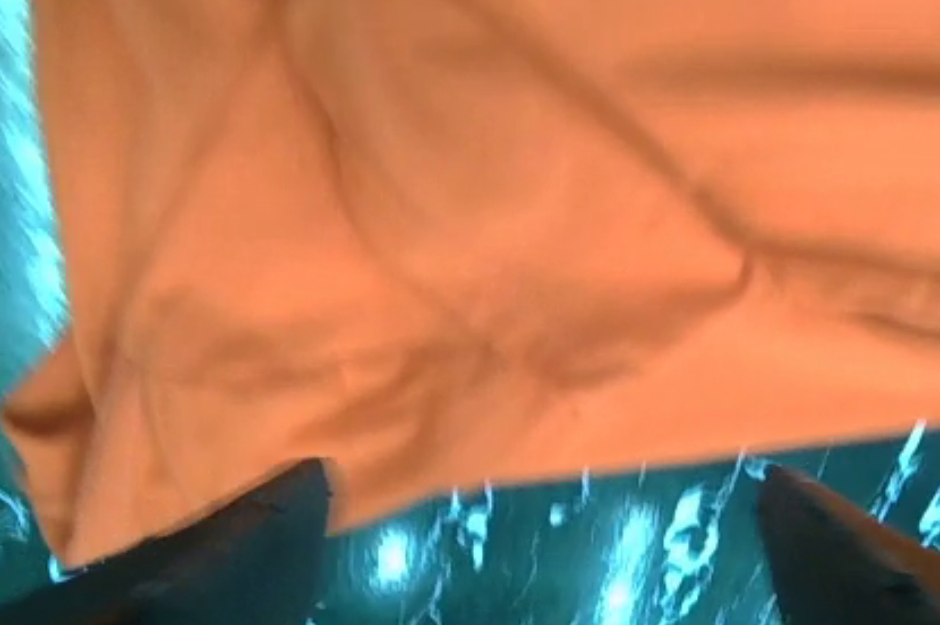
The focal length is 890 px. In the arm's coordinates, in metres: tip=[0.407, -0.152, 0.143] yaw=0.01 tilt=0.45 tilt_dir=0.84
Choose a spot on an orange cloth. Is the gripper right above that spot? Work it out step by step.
Orange cloth: at (497, 146)
Where the gripper would land: (421, 230)
Error right in the image ≈ 0.022 m
Error up in the image ≈ 0.022 m
Image right, in the arm's axes = (cos(yaw), sin(yaw)) = (cos(0.01), sin(0.01)) = (1.000, 0.010)
Image up, in the arm's axes = (-sin(yaw), cos(yaw)) = (-0.010, 1.000)
Move = error right × image right + error up × image up = 0.022 × (1.000, 0.010) + 0.022 × (-0.010, 1.000) = (0.022, 0.022) m
Goal = tip + move = (0.407, -0.152) + (0.022, 0.022) = (0.429, -0.130) m
Length of the move = √(0.022² + 0.022²) = 0.031 m
Lined up (within 0.02 m)? 0.031 ≥ 0.02, so no
